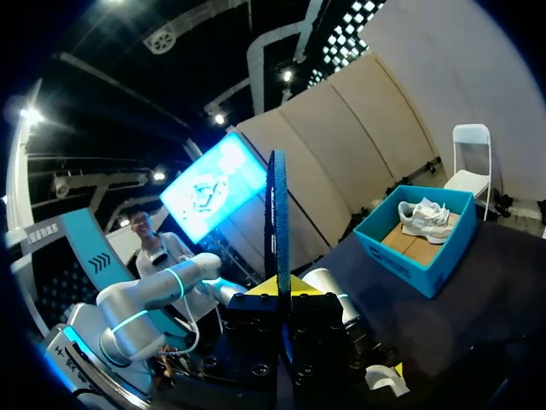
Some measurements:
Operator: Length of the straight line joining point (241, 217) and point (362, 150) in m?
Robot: From point (241, 217) to point (362, 150) it is 1.76 meters.
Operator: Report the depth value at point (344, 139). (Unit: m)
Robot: The distance from the camera to point (344, 139) comes out to 2.12 meters.
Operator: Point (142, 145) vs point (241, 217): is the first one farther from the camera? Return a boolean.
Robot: True
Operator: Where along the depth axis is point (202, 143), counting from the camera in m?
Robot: Point (202, 143) sits 4.69 meters from the camera.
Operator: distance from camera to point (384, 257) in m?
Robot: The range from the camera to point (384, 257) is 0.50 meters.
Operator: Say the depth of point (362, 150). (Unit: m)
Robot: The camera sees point (362, 150) at a depth of 2.15 meters.
